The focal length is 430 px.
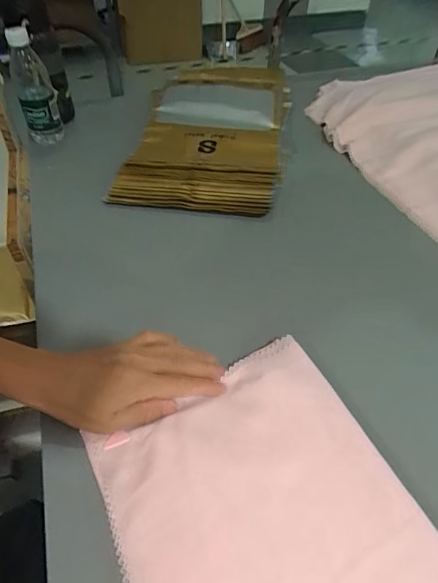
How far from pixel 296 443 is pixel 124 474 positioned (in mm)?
145

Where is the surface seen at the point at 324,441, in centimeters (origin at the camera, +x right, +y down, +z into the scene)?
(9.0, 12.7, 36.1)

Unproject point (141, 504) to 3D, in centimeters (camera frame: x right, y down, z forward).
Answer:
(-6.1, 16.9, 33.8)

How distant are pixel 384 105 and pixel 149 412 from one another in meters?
0.71

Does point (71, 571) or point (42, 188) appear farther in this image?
point (42, 188)

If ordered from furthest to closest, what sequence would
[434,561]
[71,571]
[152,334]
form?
[152,334] > [71,571] > [434,561]

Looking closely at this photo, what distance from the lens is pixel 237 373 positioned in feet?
1.37

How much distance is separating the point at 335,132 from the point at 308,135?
1.94 inches

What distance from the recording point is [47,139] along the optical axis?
75.0cm

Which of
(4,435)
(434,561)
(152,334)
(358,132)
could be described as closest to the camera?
(434,561)

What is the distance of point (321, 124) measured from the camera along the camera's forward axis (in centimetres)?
80.1

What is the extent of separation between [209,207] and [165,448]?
368 millimetres

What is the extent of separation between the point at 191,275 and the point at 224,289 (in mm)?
57

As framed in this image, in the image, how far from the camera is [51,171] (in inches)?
27.88

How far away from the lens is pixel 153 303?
711 mm

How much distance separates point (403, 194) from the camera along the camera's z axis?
67.4cm

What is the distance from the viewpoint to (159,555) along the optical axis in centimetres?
31.8

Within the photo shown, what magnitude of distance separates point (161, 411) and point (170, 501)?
78 millimetres

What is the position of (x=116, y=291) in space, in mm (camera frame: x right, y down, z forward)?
(-171, -1, 710)

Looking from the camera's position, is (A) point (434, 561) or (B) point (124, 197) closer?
(A) point (434, 561)

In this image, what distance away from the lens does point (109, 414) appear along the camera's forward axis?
369mm

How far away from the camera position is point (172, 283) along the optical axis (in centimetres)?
68.8

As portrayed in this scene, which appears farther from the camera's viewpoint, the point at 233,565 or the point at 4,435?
the point at 4,435
